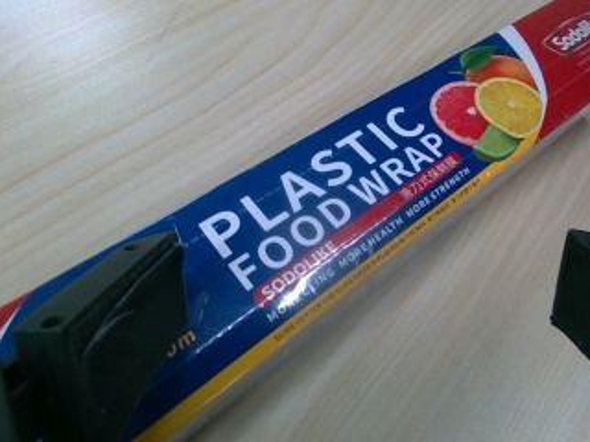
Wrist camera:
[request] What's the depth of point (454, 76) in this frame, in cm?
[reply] approximately 16.1 cm
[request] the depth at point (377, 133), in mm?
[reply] approximately 148 mm
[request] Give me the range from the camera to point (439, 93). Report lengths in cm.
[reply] approximately 15.7 cm
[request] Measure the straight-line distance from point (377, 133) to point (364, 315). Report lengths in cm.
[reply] approximately 7.4 cm
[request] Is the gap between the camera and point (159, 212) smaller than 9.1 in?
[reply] yes
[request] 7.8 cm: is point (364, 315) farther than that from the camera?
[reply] yes
